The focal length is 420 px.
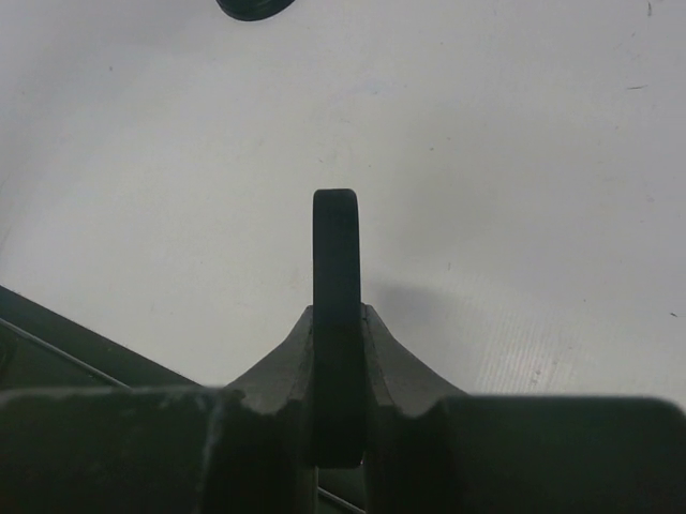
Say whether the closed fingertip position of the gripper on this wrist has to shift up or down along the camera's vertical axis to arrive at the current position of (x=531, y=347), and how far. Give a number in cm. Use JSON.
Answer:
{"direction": "down", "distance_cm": 4.4}

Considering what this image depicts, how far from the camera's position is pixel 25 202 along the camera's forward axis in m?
0.47

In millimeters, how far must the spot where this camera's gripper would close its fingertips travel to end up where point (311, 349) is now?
48

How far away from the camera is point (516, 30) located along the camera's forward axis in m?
0.35

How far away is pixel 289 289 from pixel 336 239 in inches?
9.93

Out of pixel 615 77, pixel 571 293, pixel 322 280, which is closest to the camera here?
pixel 322 280

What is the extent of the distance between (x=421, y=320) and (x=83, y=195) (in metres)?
0.38

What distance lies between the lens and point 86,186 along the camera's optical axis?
0.45m

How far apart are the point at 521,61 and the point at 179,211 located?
0.34m

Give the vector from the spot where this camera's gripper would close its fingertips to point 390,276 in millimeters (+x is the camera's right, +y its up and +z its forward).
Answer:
(39, 6, 191)

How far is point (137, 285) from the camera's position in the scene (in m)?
0.40

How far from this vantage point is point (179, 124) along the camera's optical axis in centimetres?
42.9

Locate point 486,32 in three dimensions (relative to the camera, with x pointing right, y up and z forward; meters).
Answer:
(0.123, 0.200, 0.360)

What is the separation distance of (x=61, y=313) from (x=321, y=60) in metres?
0.36

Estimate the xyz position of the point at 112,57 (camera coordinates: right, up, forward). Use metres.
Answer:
(-0.266, 0.235, 0.474)

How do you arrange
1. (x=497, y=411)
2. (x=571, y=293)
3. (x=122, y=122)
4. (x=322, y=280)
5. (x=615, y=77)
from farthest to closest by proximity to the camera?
(x=122, y=122) → (x=615, y=77) → (x=571, y=293) → (x=322, y=280) → (x=497, y=411)

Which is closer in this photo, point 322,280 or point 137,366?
point 322,280

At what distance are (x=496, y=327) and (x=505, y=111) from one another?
0.18m

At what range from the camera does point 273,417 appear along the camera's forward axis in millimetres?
50

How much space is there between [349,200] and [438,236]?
0.23m

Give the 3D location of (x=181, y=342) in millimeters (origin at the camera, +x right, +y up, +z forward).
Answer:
(-148, -72, 379)

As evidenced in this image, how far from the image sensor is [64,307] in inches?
16.65

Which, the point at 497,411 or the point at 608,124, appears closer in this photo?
the point at 497,411

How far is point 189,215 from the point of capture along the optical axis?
0.40 m

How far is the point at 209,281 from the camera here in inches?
15.12

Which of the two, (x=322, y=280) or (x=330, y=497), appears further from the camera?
(x=330, y=497)

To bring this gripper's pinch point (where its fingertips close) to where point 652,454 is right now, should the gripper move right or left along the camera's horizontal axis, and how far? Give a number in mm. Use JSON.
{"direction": "right", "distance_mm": 24}
